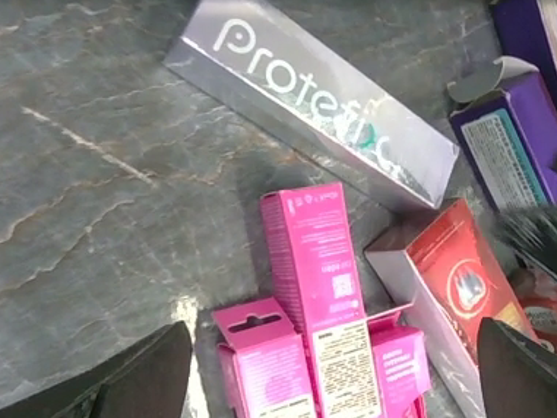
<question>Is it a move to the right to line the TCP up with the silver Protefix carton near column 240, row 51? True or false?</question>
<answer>False.</answer>
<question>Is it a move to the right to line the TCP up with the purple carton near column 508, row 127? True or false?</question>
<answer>True.</answer>
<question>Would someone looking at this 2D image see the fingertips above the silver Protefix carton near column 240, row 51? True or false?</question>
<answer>False.</answer>
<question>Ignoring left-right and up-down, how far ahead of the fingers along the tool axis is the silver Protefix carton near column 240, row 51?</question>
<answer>Counting only the direction the gripper points, the silver Protefix carton near column 240, row 51 is ahead of the jaw tips by 17.2 centimeters.</answer>
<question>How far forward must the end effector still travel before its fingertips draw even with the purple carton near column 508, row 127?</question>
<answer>In the gripper's forward direction, the gap from the tips to the purple carton near column 508, row 127 measures 22.0 centimeters.</answer>
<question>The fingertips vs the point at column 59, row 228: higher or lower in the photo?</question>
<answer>The fingertips are lower in the photo.</answer>
